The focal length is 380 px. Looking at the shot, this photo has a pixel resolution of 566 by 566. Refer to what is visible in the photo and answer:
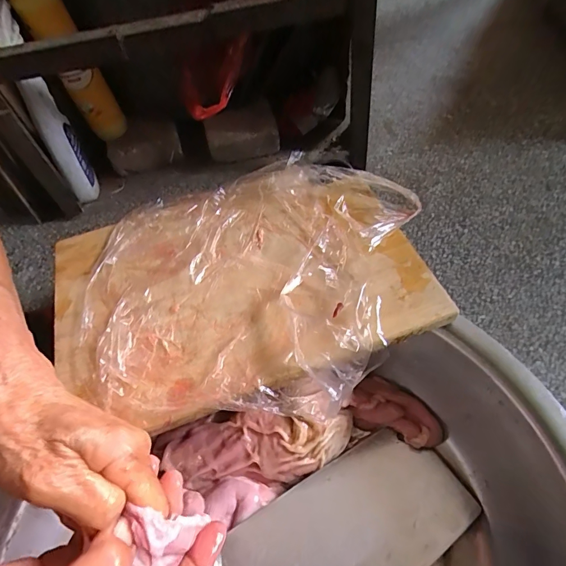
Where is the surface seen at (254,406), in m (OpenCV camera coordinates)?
(-0.022, 0.095, 0.293)

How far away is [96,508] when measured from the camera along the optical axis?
190 mm

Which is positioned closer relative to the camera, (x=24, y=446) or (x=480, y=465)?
(x=24, y=446)

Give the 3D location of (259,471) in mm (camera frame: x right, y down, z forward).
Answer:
(-22, 176, 356)

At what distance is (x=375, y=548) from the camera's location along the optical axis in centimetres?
32.0

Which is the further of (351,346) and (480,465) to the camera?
(480,465)

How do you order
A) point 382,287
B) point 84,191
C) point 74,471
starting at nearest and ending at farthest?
point 74,471 → point 382,287 → point 84,191

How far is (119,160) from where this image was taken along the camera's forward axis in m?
0.660

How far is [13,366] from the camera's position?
0.223m

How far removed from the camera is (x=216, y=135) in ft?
2.151

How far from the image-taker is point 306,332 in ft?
0.944

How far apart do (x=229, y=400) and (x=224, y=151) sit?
48.8 centimetres

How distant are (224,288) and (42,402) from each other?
6.68 inches

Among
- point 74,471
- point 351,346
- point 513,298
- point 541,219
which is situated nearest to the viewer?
point 74,471

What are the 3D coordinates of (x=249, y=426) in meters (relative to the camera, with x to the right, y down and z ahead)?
(-0.033, 0.138, 0.367)

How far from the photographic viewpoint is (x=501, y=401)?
312 millimetres

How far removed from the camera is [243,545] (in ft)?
1.063

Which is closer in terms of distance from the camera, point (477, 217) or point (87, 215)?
point (477, 217)

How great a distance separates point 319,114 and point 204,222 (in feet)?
1.474

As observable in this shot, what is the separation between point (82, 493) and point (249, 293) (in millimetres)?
194

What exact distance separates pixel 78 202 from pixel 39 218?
73mm

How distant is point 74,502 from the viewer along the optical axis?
18.7 cm

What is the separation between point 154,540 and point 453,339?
0.876ft
